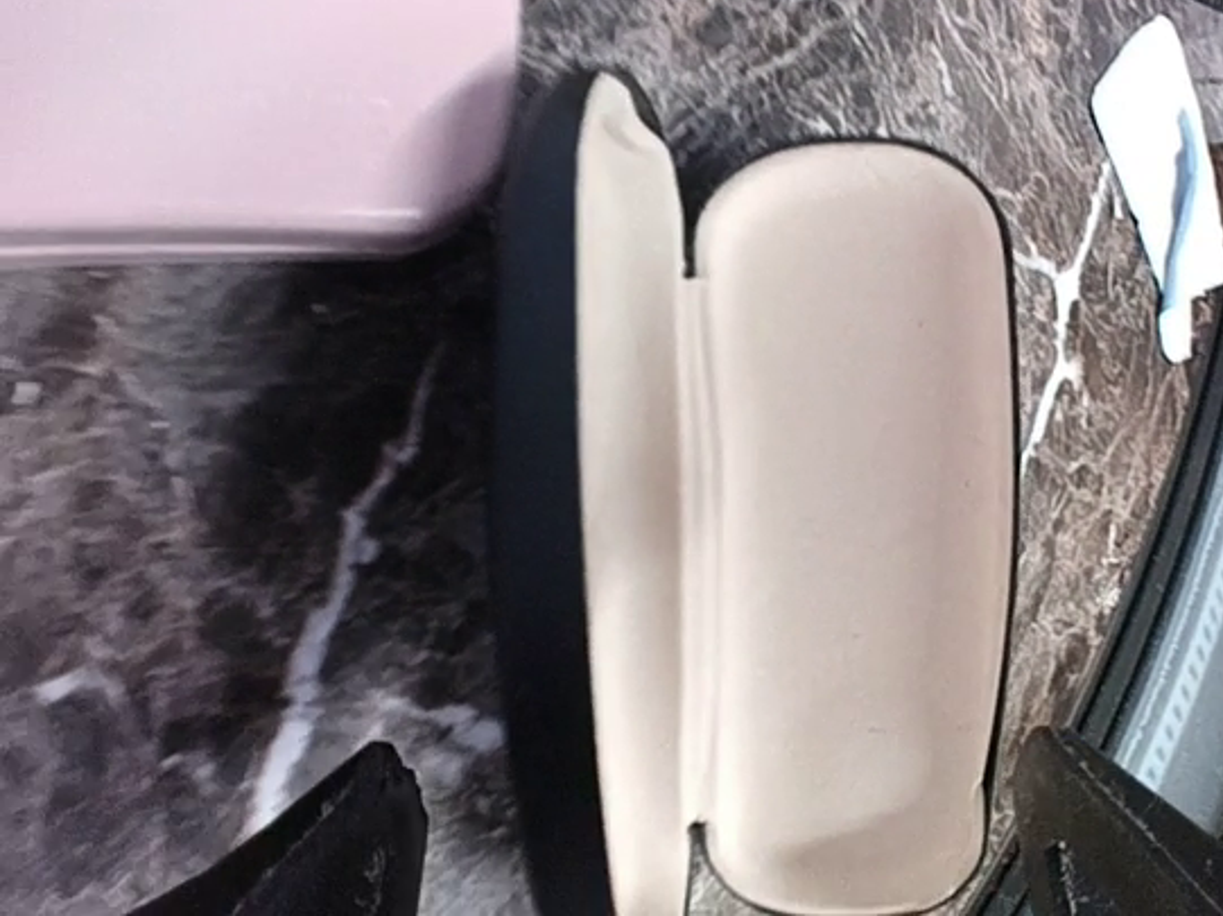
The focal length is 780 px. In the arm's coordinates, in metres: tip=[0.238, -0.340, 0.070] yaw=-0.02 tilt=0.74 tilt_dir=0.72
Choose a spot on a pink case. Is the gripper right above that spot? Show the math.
Pink case: pixel (258, 23)
Going straight down, the gripper lands at: (567, 681)
Offset right in the image ≈ -0.057 m
Offset up in the image ≈ 0.098 m
Image right, in the arm's axes = (cos(yaw), sin(yaw)) = (cos(-0.02), sin(-0.02)) = (1.000, -0.020)
Image up, in the arm's axes = (-sin(yaw), cos(yaw)) = (0.020, 1.000)
Move = offset right × image right + offset up × image up = -0.057 × (1.000, -0.020) + 0.098 × (0.020, 1.000) = (-0.055, 0.099) m
Goal = tip + move = (0.238, -0.340) + (-0.055, 0.099) = (0.183, -0.241) m
Distance to move = √((-0.055)² + 0.099²) = 0.113 m
Lined up (within 0.02 m)? 0.113 ≥ 0.02, so no
